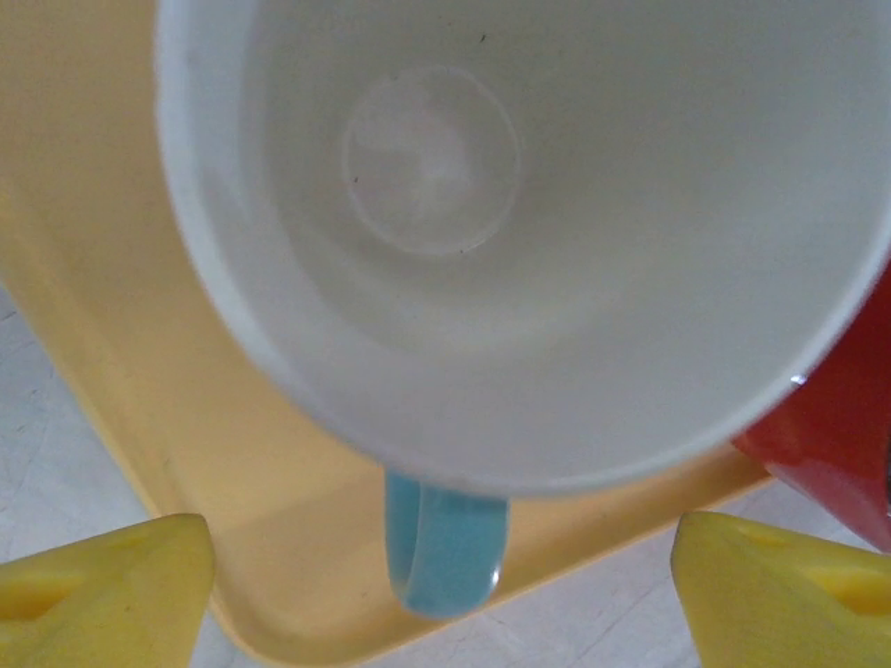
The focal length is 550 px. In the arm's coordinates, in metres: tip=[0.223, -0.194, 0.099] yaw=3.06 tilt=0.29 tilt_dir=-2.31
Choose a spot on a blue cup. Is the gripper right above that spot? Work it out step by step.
Blue cup: pixel (447, 536)
Where the gripper would land: (442, 542)
Gap right in the image: about -0.002 m
Gap up in the image: about 0.010 m
Image right, in the arm's axes = (cos(yaw), sin(yaw)) = (cos(3.06), sin(3.06)) = (-0.997, 0.082)
Image up, in the arm's axes = (-sin(yaw), cos(yaw)) = (-0.082, -0.997)
Move = gap right * image right + gap up * image up = -0.002 * (-0.997, 0.082) + 0.010 * (-0.082, -0.997) = (0.001, -0.010) m
New position = tip + move = (0.223, -0.194) + (0.001, -0.010) = (0.224, -0.204) m
Length of the move = sqrt(0.001^2 + (-0.010)^2) = 0.010 m
Lined up (within 0.02 m)? 0.010 < 0.02, so yes
